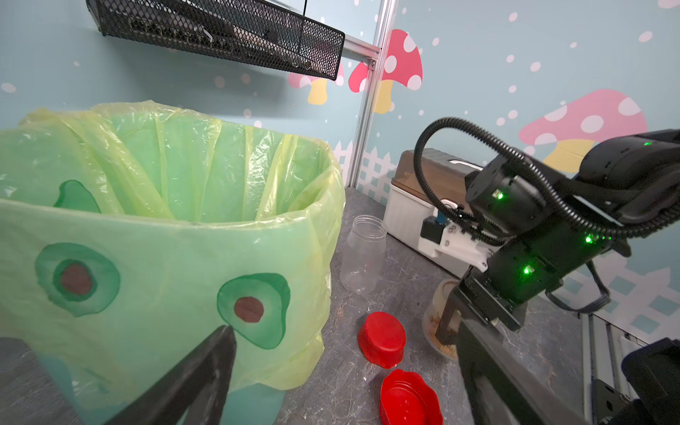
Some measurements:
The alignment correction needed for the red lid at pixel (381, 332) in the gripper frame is 5.6 cm right and 22.7 cm down.
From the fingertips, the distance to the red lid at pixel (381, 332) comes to 29.0 cm.
